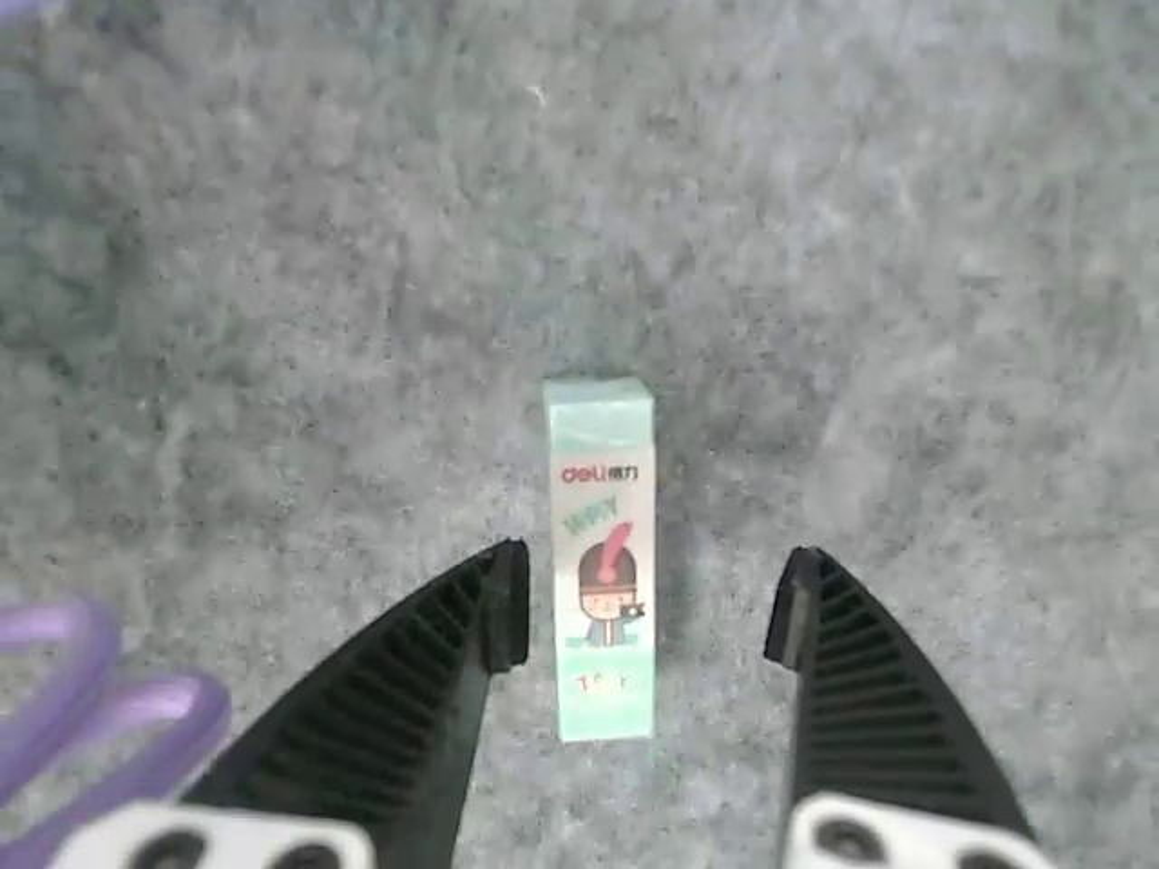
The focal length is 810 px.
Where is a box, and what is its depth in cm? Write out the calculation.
Position in the image: (598, 417)
Edge pixels: (553, 561), (654, 557)
Size in the image = √((654 − 553)² + (561 − 557)²) = 101 px
True size ≈ 1.6 cm
Distance = focal length × true size ÷ size in the image = 810 × 1.6 ÷ 101 = 12.8 cm
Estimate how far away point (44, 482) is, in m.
0.142
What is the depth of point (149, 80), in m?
0.125
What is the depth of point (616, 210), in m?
0.129
